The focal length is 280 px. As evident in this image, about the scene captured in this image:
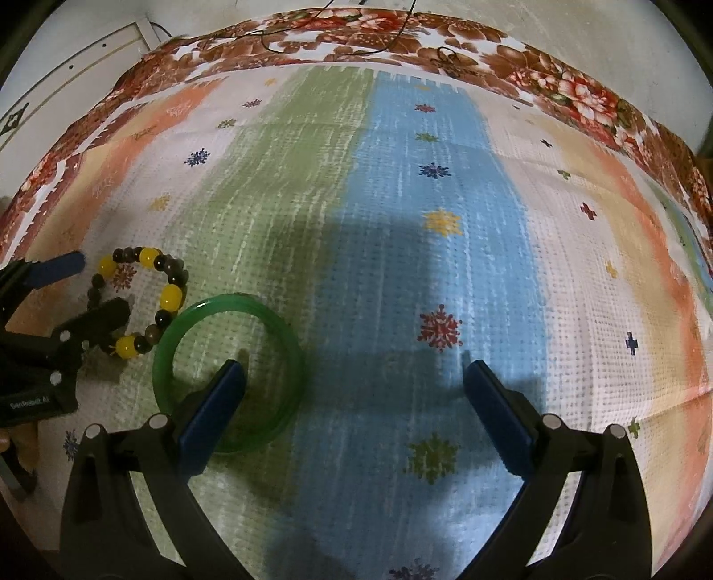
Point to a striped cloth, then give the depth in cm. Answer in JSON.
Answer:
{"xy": [427, 249], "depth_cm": 13.9}

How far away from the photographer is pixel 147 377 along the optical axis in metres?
0.100

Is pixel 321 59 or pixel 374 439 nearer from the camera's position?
pixel 374 439

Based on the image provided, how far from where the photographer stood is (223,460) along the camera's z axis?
87 mm

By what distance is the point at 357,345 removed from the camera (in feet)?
0.376

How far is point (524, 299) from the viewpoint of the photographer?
0.125 m

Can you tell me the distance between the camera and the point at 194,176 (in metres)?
0.169

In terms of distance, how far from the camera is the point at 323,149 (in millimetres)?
184

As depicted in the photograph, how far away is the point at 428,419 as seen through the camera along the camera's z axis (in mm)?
99

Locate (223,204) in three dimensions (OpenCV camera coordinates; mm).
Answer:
(-85, -53, 153)

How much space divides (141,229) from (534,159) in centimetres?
33.2

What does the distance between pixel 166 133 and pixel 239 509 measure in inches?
13.22

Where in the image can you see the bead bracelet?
(137, 304)

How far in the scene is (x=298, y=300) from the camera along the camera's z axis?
0.124 meters

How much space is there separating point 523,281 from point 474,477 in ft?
0.337

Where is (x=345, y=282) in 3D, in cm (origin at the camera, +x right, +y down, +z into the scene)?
(-0.5, -0.3, 12.9)

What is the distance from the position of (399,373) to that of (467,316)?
0.042 metres

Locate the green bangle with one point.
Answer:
(292, 366)

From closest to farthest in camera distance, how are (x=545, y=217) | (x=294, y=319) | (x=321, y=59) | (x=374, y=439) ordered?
(x=374, y=439) < (x=294, y=319) < (x=545, y=217) < (x=321, y=59)

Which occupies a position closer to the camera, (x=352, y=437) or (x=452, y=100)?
(x=352, y=437)
